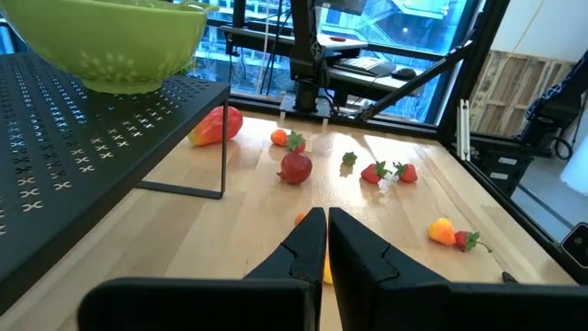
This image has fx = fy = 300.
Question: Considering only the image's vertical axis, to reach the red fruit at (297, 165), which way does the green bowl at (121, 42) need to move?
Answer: down

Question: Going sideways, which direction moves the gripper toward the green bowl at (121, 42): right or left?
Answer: left

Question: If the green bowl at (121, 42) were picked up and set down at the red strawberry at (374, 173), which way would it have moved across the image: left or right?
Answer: right

